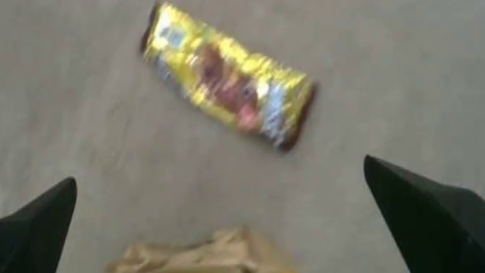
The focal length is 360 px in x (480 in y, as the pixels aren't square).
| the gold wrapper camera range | 421 mm |
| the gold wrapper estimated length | 204 mm |
